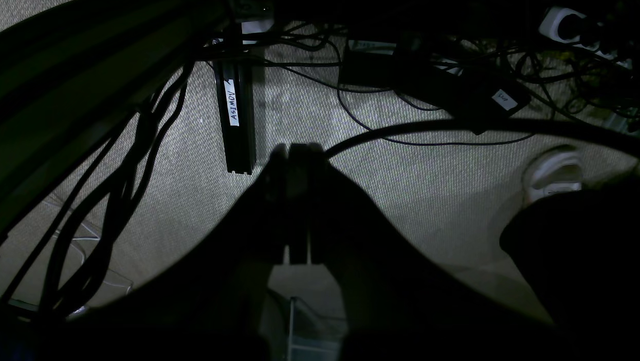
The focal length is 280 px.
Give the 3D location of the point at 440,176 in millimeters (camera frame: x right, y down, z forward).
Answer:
(367, -13, 854)

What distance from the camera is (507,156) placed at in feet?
2.65

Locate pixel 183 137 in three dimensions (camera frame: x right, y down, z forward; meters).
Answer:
(-0.419, -0.132, 0.869)

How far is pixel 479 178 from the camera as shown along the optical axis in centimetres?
85.7

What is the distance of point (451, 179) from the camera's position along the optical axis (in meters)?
0.86

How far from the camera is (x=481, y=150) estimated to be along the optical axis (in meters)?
0.79

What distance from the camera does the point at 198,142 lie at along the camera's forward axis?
0.88m

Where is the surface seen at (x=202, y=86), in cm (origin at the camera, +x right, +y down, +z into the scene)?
(-31.5, -25.3, 75.9)

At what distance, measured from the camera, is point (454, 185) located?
0.88m

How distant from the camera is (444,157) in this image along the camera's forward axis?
0.81 meters

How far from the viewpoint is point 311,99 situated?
738 millimetres

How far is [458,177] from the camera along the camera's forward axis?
85.6cm
